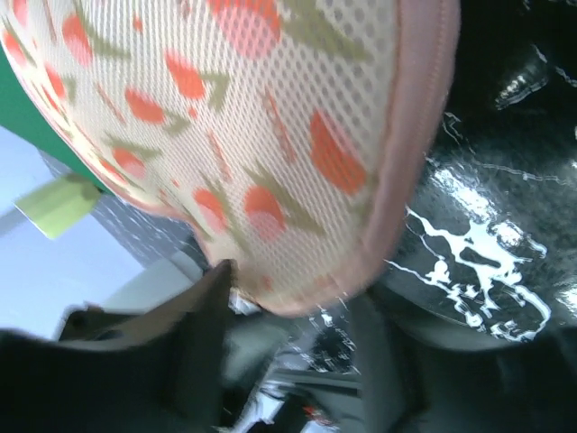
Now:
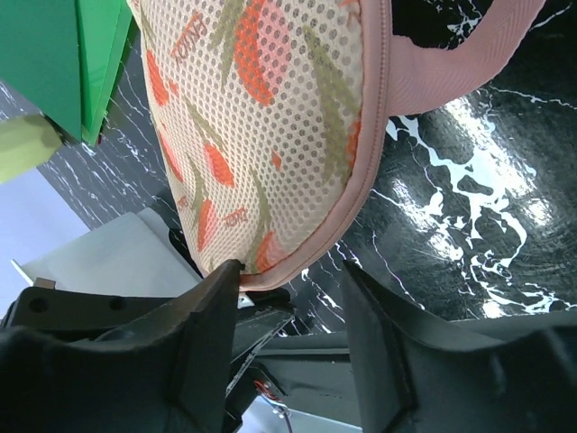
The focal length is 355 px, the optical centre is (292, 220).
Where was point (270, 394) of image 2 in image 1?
[322, 420]
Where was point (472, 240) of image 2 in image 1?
[489, 309]
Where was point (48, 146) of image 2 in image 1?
[88, 199]
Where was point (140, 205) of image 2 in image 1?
[173, 248]
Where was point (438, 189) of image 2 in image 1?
[440, 258]
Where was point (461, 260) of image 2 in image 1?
[480, 327]
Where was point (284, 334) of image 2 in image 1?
[322, 369]
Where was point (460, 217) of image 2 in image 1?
[470, 286]
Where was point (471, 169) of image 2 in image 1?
[471, 241]
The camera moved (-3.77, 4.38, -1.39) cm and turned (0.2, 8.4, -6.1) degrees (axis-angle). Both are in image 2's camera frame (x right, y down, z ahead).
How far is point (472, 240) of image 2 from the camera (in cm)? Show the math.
Match in image 1: (489, 309)
Lens distortion: small
Corrected for the turn = (489, 309) rotated by (-0.2, -8.4, 6.1) degrees = (416, 321)
Parallax in y = 321 - 240 = 81 px
Pixels from centre = 321 - 220 = 101 px
Depth = (focal length * move down - pixels from centre * move ahead) / parallax = (355 * 4.38 - 101 * (-1.39)) / 81 = (1554.9 - (-140.39)) / 81 = 1695.29 / 81 = 20.9 cm
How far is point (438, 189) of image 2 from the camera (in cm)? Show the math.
Match in image 1: (440, 258)
Lens distortion: small
Corrected for the turn = (440, 258) rotated by (-0.2, -8.4, 6.1) degrees = (378, 270)
Parallax in y = 270 - 189 = 81 px
Pixels from centre = 270 - 220 = 50 px
Depth = (focal length * move down - pixels from centre * move ahead) / parallax = (355 * 4.38 - 50 * (-1.39)) / 81 = (1554.9 - (-69.5)) / 81 = 1624.4 / 81 = 20.1 cm
